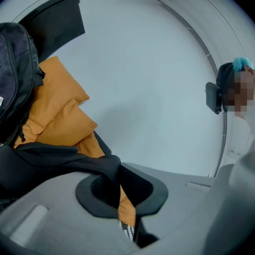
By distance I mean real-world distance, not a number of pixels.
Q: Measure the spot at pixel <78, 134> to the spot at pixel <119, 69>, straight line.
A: Best guess: 53.9 centimetres.
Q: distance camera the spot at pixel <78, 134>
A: The spot at pixel <78, 134> sits about 33.8 centimetres away.
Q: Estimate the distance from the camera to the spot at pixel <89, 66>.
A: 42.4 centimetres or so.
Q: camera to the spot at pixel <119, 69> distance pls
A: It's roughly 48.9 centimetres from the lens.
